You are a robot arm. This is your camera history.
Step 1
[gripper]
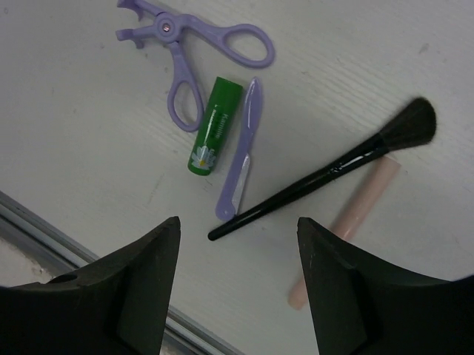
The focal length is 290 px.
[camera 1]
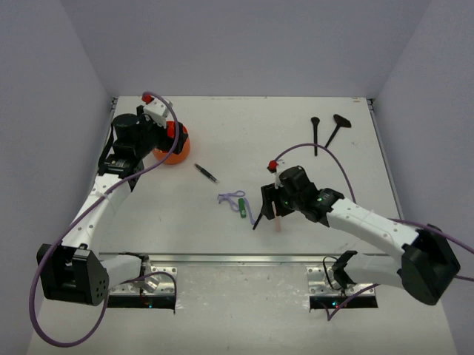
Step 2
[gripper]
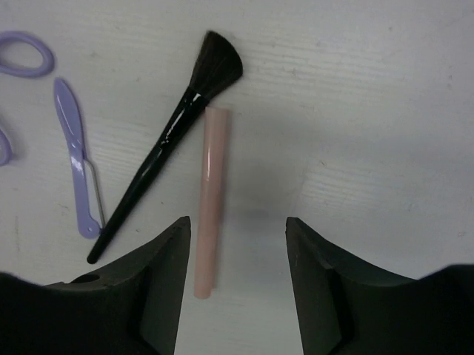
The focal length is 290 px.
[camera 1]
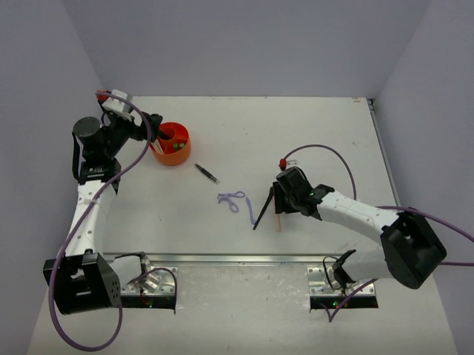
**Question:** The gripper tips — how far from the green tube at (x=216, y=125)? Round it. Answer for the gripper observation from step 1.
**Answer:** 8cm

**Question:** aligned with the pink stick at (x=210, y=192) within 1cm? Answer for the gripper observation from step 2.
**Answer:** No

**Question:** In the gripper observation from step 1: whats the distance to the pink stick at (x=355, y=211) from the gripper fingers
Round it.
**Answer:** 10cm

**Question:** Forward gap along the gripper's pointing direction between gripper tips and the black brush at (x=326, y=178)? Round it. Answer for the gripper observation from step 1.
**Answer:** 5cm

